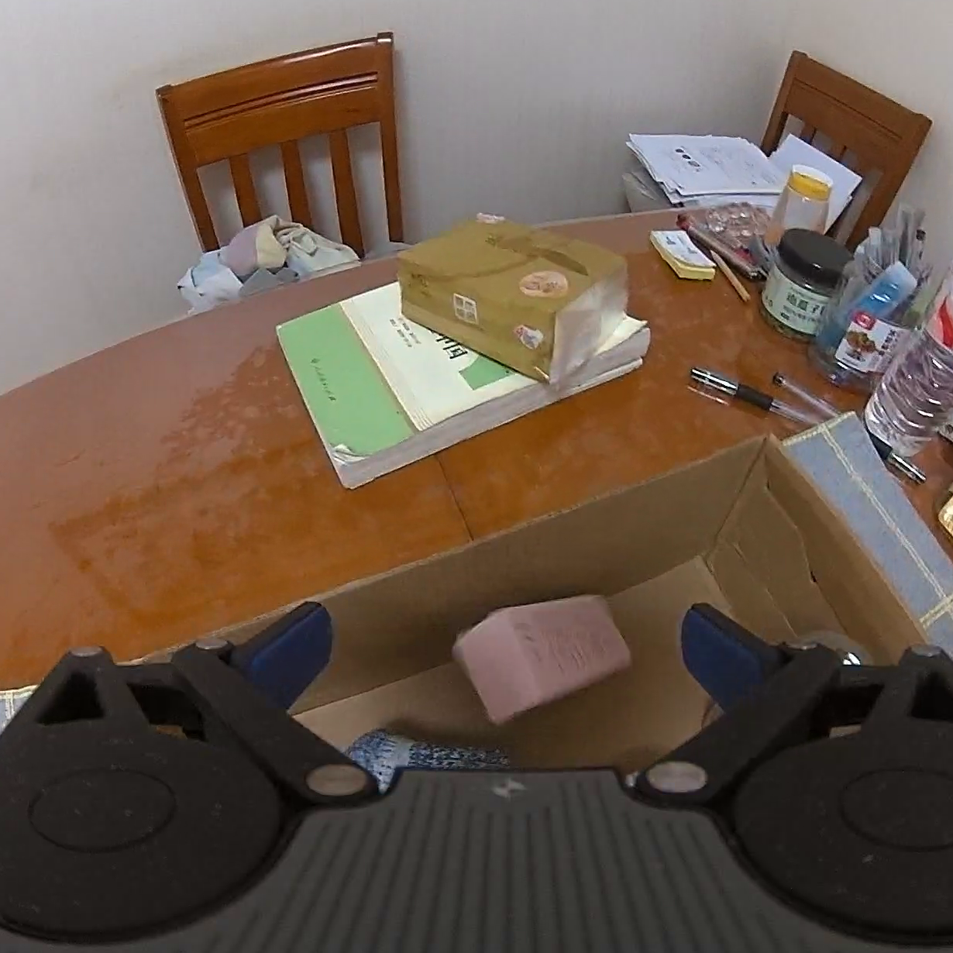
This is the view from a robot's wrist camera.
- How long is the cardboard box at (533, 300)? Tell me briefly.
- 0.14 meters, roughly.
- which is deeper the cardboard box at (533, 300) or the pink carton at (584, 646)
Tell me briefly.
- The cardboard box.
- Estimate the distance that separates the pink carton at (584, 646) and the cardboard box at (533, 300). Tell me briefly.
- Approximately 0.20 meters.
